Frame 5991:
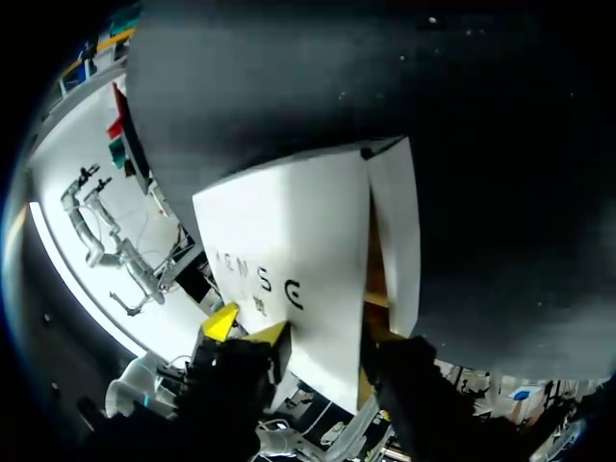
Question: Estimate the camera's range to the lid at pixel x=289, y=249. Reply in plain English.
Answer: Measured from the camera, the lid at pixel x=289, y=249 is 3.6 inches away.

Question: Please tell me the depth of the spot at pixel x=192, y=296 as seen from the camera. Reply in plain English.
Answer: Relative to the camera, the spot at pixel x=192, y=296 sits at a depth of 65.5 inches.

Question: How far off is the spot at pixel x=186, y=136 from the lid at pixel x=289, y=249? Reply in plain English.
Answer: The straight-line distance between the lid at pixel x=289, y=249 and the spot at pixel x=186, y=136 is 8.8 inches.

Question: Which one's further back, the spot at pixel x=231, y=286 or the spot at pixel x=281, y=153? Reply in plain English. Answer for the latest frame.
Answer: Between the spot at pixel x=231, y=286 and the spot at pixel x=281, y=153, the one lying at greater depth is the spot at pixel x=231, y=286.

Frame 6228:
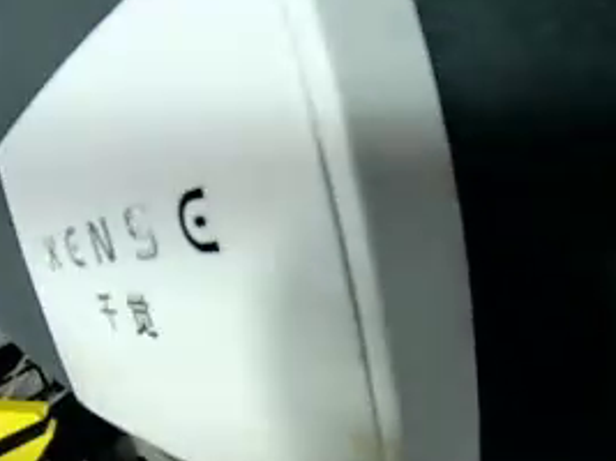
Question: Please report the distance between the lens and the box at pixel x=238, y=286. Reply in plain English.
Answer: The range from the camera to the box at pixel x=238, y=286 is 4.1 inches.

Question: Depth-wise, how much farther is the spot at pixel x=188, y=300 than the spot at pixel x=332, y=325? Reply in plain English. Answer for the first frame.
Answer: The camera's distance to the spot at pixel x=188, y=300 is greater than its distance to the spot at pixel x=332, y=325 by 100.7 inches.

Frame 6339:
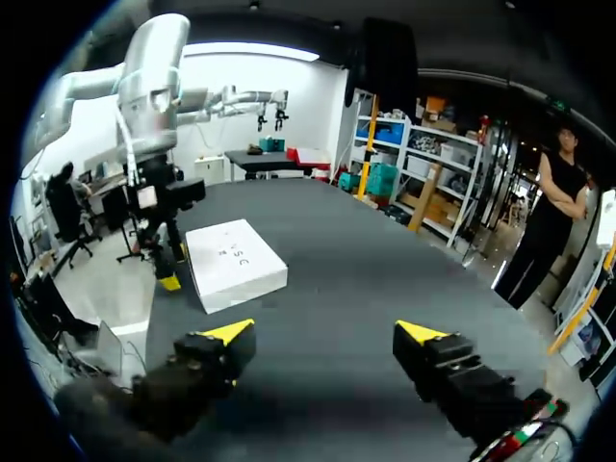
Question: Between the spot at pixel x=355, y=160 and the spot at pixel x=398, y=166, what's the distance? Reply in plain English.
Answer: The distance of the spot at pixel x=355, y=160 from the spot at pixel x=398, y=166 is about 39.6 inches.

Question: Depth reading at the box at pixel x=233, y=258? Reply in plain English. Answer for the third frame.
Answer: The z-distance from the camera to the box at pixel x=233, y=258 is 12.4 inches.

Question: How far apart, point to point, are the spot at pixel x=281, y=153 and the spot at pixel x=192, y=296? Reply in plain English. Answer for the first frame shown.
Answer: The vector from the spot at pixel x=281, y=153 to the spot at pixel x=192, y=296 has a length of 81.5 inches.

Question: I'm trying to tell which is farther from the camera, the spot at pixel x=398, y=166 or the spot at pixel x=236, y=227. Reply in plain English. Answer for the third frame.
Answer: In terms of distance to the camera, between the spot at pixel x=398, y=166 and the spot at pixel x=236, y=227 the larger belongs to the spot at pixel x=398, y=166.

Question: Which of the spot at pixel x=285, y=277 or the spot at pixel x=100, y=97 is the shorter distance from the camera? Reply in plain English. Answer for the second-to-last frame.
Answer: Of the spot at pixel x=285, y=277 and the spot at pixel x=100, y=97, nearest the camera position is the spot at pixel x=285, y=277.

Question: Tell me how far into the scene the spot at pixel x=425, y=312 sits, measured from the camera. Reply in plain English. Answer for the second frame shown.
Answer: Measured from the camera, the spot at pixel x=425, y=312 is 3.7 inches away.

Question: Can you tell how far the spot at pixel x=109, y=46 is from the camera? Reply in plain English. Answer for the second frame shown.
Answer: As far as I can tell, the spot at pixel x=109, y=46 is 4.4 inches from the camera.

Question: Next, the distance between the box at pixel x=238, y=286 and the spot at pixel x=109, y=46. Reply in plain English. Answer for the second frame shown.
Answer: The real-world distance between the box at pixel x=238, y=286 and the spot at pixel x=109, y=46 is approximately 2.8 inches.

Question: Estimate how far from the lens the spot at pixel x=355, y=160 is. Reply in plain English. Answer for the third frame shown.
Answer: Seen from the camera, the spot at pixel x=355, y=160 lies at a depth of 136.6 inches.

